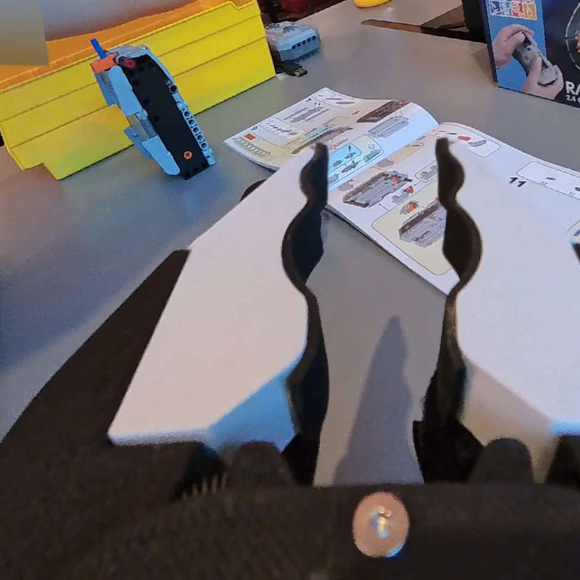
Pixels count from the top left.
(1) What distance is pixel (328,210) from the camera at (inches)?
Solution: Looks like 13.2 in.
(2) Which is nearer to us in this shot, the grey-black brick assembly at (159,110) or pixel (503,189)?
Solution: I'd say pixel (503,189).
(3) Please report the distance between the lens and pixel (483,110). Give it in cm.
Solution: Its depth is about 35.9 cm.
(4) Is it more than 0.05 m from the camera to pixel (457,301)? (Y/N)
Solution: Y.
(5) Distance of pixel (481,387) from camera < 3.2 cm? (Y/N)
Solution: N.
